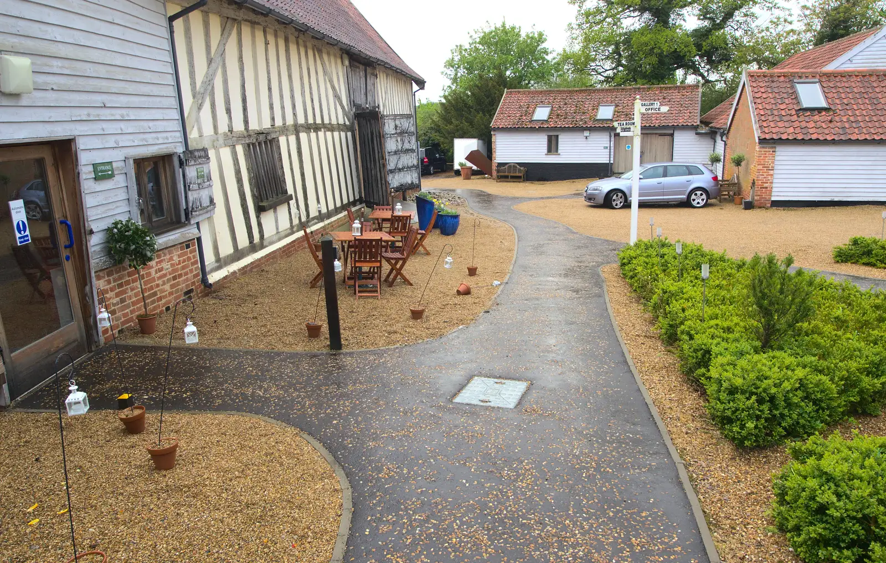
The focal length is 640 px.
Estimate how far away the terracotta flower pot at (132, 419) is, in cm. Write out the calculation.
Opposite edges: (134, 405), (134, 433)
Physical size ≈ 22.0 cm
Size in the image = 433 − 405 = 28 px
Depth = focal length × physical size / size in the image = 640 × 22.0 / 28 = 502.9 cm
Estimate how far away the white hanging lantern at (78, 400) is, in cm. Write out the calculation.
Opposite edges: (72, 379), (79, 415)
Physical size ≈ 22.6 cm
Size in the image = √((79 − 72)² + (415 − 379)²) = 37 px
Depth = focal length × physical size / size in the image = 640 × 22.6 / 37 = 390.9 cm
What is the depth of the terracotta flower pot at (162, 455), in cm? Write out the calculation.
Opposite edges: (164, 437), (164, 470)
Physical size ≈ 23.1 cm
Size in the image = 470 − 437 = 33 px
Depth = focal length × physical size / size in the image = 640 × 23.1 / 33 = 448.0 cm
